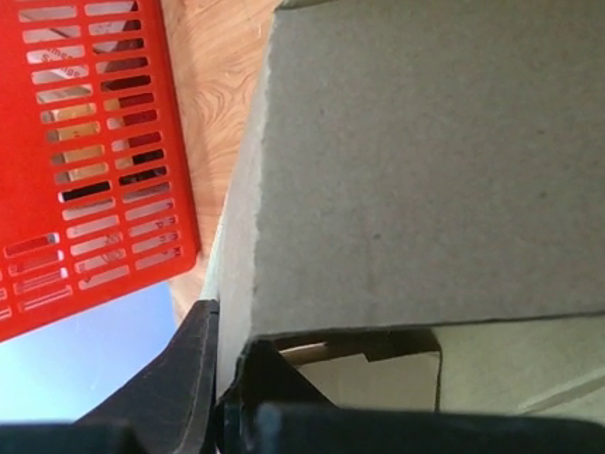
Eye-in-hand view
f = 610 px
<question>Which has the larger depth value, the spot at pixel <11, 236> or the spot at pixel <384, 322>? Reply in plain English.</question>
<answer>The spot at pixel <11, 236>, it's more distant.</answer>
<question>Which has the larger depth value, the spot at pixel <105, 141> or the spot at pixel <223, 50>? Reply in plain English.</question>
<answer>The spot at pixel <105, 141>, it's more distant.</answer>
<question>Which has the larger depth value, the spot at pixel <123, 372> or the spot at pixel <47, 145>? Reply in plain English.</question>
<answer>The spot at pixel <123, 372>, it's more distant.</answer>
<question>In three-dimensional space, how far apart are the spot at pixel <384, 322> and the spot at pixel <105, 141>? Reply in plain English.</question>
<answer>They're about 432 millimeters apart.</answer>
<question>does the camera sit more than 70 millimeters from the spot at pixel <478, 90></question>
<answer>Yes.</answer>
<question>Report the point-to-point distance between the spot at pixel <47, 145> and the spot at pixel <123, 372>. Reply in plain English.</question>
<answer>Approximately 429 millimeters.</answer>
